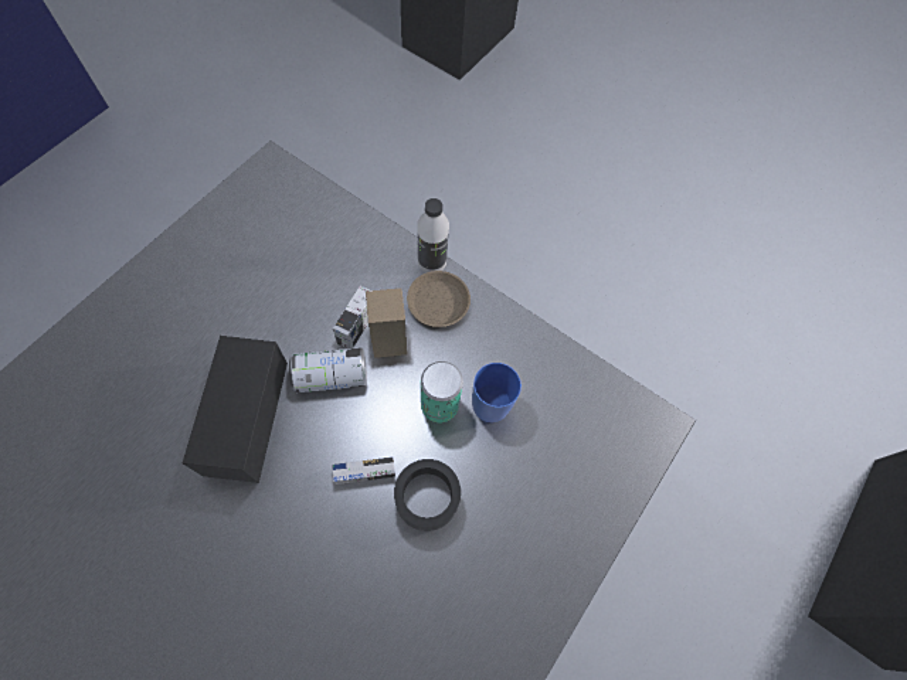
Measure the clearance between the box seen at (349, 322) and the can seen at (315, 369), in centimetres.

1.3 cm

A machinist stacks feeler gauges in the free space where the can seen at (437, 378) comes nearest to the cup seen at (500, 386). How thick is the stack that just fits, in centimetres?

1.8 cm

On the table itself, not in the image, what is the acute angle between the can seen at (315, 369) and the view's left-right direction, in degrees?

7°

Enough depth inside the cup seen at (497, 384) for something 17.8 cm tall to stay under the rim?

No

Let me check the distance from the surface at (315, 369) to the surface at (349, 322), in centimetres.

9.9 cm

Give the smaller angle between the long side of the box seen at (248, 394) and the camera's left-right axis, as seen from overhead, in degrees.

84°

